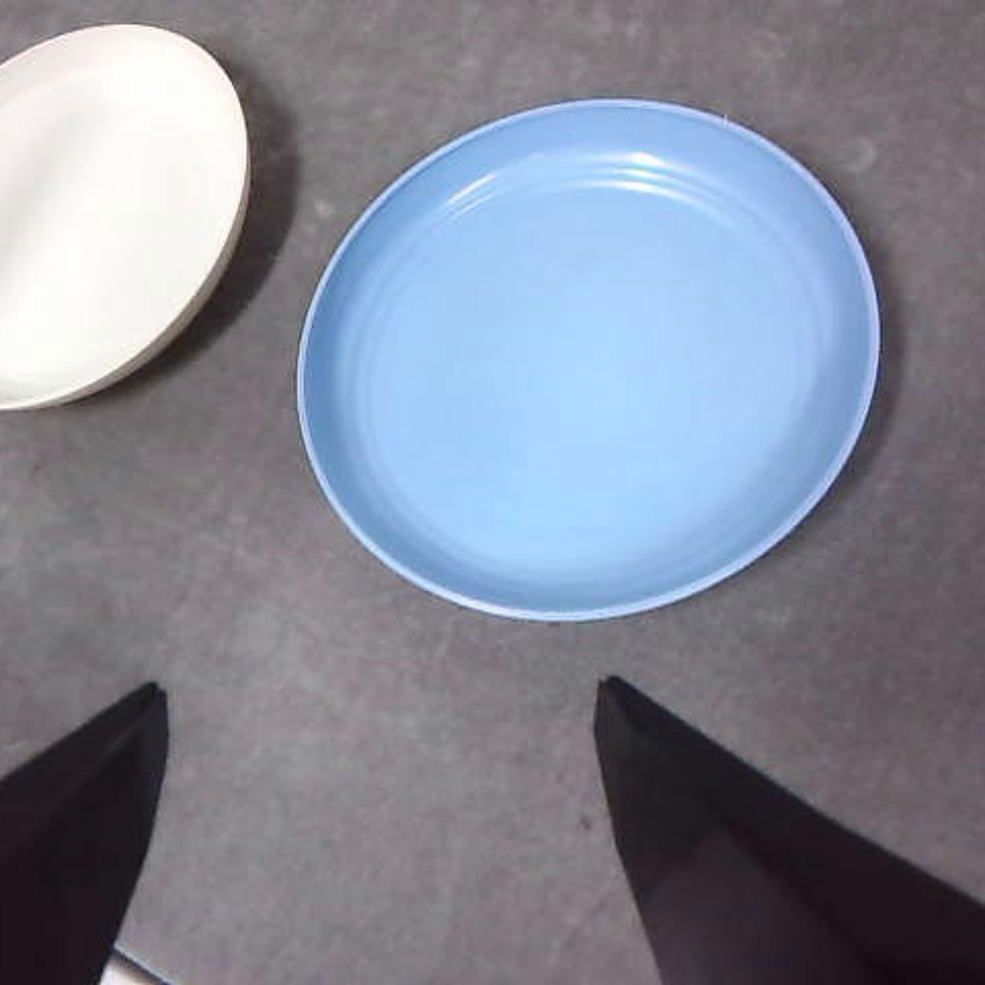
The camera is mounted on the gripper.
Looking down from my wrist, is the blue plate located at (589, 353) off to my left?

no

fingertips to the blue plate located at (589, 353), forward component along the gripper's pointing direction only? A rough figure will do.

Estimated 24 cm.

